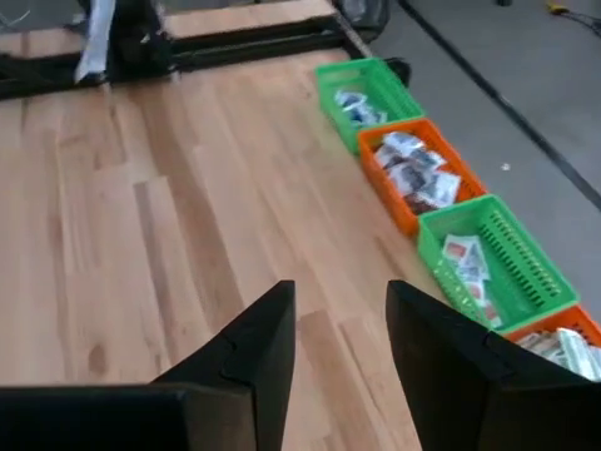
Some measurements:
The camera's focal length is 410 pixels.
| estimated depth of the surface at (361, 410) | 39.1 cm |
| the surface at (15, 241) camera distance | 47.3 cm |
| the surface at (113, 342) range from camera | 41.3 cm |
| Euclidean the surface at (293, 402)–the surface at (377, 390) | 8.5 cm |
